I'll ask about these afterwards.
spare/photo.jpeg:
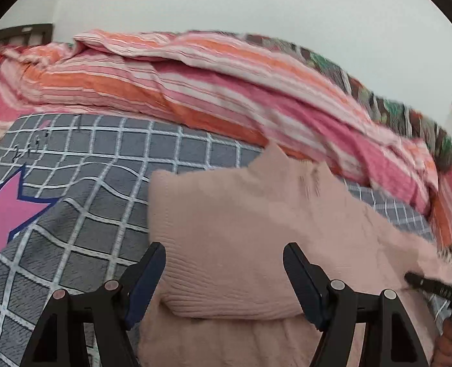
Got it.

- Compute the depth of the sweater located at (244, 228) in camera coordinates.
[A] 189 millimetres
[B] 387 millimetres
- [A]
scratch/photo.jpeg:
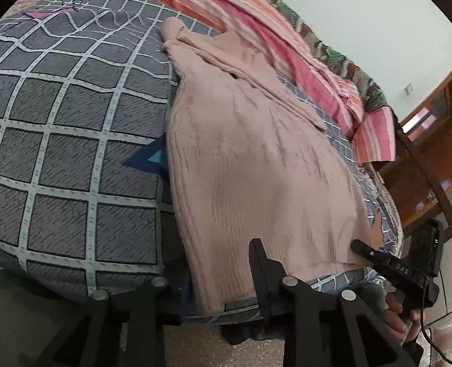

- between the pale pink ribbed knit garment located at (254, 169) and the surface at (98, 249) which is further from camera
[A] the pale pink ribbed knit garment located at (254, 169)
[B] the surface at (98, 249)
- [A]
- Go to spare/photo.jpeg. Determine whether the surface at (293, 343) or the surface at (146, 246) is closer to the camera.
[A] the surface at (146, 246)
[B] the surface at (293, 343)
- [B]
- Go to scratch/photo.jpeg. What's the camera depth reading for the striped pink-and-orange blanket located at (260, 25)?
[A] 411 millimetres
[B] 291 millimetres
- [A]
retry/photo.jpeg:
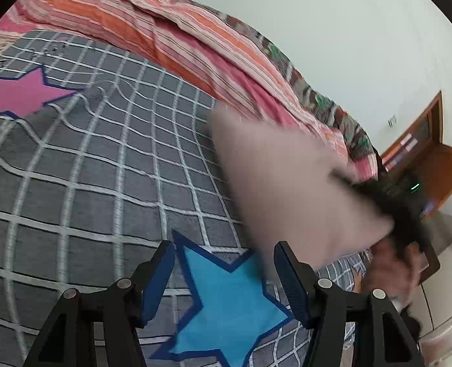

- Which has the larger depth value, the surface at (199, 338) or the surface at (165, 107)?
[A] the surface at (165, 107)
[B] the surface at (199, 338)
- [A]
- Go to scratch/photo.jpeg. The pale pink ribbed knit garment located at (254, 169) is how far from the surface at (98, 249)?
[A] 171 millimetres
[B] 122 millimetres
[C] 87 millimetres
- [B]
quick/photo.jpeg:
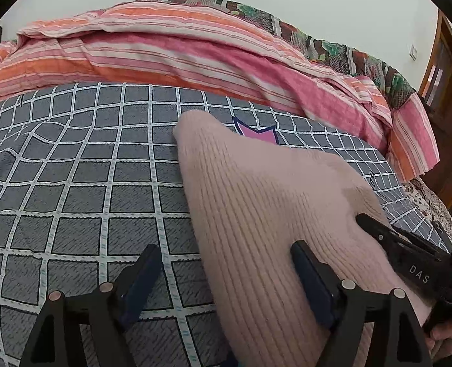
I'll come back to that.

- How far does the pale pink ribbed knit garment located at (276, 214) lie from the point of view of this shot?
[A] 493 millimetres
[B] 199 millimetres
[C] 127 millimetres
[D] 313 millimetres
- [C]
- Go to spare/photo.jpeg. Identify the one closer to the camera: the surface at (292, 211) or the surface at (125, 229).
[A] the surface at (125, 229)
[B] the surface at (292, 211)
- [A]
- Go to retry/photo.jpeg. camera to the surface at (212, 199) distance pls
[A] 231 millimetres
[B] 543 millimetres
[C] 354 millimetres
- [A]
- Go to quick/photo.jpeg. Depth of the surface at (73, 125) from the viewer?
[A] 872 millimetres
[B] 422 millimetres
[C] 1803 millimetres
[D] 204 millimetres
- [D]
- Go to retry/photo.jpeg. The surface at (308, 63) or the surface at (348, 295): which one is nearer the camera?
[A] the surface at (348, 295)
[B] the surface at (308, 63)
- [A]
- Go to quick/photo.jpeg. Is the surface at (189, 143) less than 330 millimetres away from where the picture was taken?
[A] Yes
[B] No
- [A]
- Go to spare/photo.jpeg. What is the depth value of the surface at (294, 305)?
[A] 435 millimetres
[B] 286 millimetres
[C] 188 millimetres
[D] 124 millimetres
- [D]
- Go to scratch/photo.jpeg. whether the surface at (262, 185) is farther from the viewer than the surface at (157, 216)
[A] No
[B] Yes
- [B]
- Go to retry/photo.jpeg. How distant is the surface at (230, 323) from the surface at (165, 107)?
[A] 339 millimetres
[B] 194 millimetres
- [A]
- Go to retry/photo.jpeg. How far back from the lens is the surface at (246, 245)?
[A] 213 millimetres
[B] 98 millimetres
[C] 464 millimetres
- [A]
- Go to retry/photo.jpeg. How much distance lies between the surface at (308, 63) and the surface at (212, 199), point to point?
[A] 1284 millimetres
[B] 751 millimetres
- [B]
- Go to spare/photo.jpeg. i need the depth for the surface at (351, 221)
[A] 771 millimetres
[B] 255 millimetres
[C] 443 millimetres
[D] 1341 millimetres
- [B]
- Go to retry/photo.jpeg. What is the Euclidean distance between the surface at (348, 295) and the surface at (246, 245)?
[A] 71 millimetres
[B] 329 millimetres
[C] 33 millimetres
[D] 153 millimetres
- [D]
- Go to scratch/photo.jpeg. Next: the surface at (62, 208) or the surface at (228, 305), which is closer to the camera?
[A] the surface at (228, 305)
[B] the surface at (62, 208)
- [B]
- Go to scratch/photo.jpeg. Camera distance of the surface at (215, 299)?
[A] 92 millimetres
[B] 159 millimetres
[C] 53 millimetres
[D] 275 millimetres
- [A]
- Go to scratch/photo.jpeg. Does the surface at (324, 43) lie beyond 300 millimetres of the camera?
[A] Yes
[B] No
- [A]
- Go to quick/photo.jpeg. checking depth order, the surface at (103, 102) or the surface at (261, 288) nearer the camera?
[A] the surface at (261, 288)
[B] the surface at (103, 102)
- [A]
